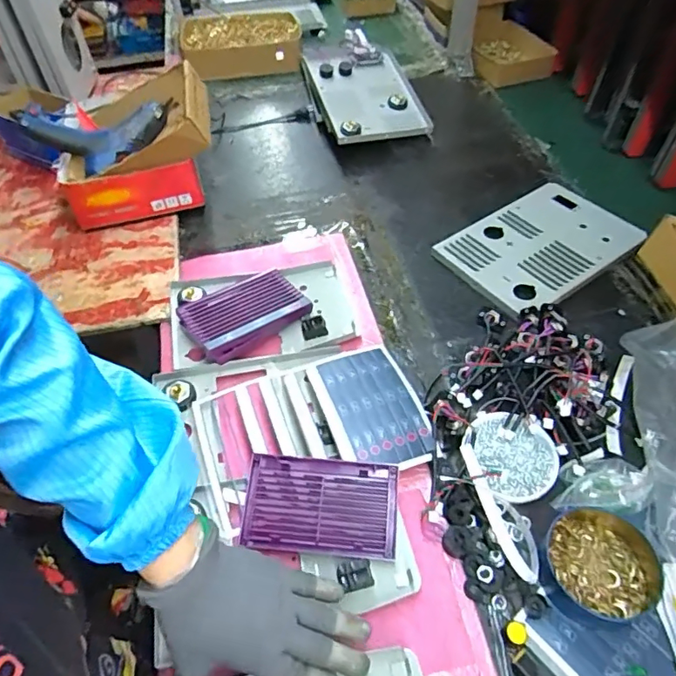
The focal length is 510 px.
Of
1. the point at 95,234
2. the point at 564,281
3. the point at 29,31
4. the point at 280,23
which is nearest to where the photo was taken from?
the point at 564,281

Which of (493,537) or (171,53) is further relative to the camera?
(171,53)

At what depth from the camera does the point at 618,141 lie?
944mm

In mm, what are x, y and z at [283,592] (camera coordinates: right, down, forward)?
(-44, 205, 408)

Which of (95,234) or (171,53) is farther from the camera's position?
(171,53)

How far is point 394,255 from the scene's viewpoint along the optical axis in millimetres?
780

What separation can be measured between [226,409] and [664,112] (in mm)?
871

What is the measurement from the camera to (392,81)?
1051 millimetres

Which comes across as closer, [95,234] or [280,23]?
[95,234]

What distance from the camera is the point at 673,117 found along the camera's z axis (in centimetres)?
84.1

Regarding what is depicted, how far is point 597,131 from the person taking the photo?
999 mm

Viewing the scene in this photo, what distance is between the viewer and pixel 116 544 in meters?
0.307

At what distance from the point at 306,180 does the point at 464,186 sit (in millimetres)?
284

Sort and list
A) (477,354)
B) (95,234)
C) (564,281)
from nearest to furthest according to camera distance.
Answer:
(477,354), (564,281), (95,234)

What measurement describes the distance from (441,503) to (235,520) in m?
0.209

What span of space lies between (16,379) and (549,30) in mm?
1396

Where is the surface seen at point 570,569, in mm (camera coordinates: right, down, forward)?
(219, 218, 479)

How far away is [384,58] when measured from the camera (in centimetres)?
106.8

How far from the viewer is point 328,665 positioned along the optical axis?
0.400 metres

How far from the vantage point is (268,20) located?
1.285 m

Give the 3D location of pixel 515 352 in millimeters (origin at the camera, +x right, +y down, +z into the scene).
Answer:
(222, 18, 636)

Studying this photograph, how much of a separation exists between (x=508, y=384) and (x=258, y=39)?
3.543 feet

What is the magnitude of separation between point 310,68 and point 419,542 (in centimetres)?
96.1
